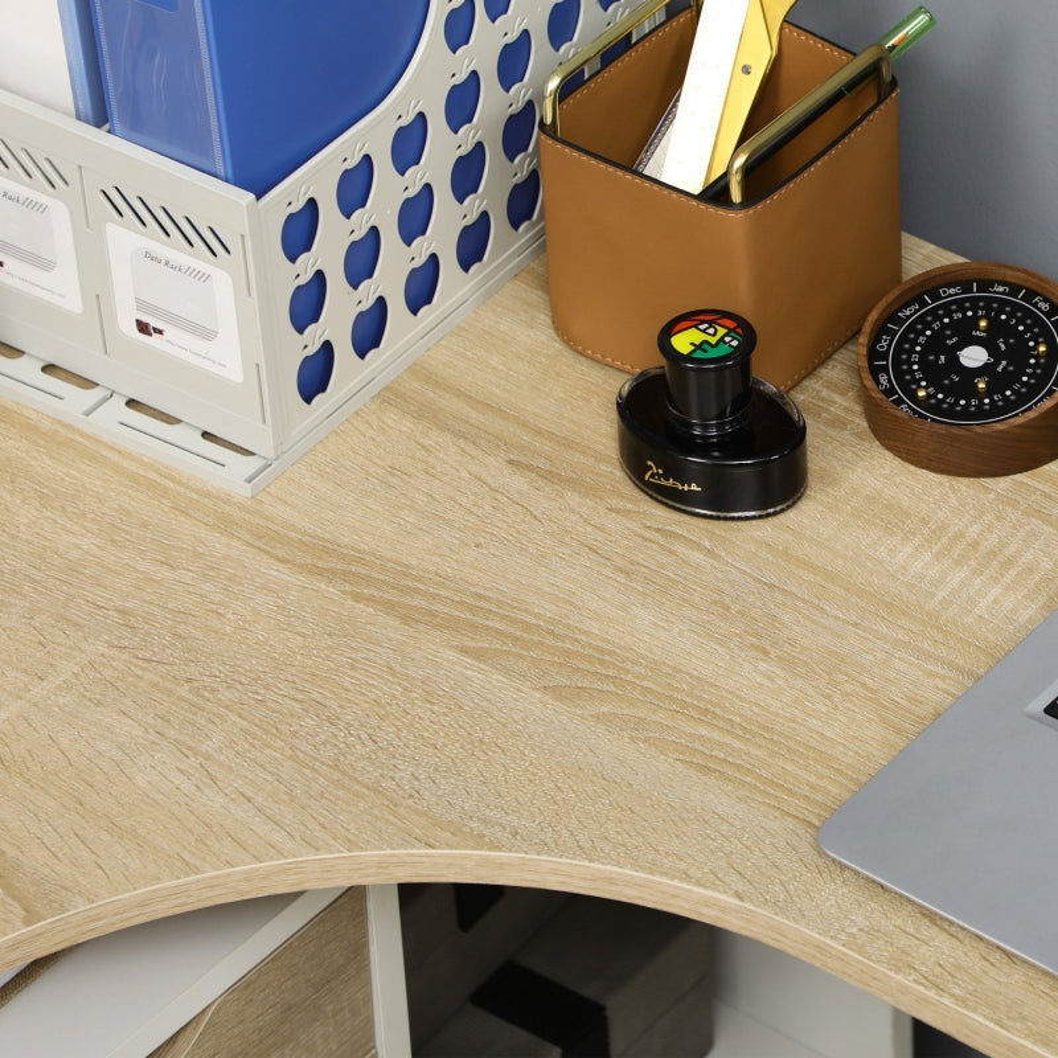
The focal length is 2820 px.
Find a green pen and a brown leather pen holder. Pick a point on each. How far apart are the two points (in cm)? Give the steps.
Green pen: at (901, 39), depth ≈ 107.7 cm
Brown leather pen holder: at (720, 246), depth ≈ 103.8 cm
Difference across the image ≈ 11.0 cm
Depth difference = 107.7 − 103.8 = 3.9 cm
Straight-line distance = √(difference across the image² + depth difference²) = √(11.0² + 3.9²) = 11.7 cm
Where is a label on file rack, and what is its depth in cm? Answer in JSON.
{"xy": [175, 303], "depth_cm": 105.3}
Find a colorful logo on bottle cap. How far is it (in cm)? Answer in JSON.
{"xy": [706, 336], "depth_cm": 102.8}
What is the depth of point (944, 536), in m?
1.044
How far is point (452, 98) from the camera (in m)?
1.088
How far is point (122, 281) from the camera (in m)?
1.065
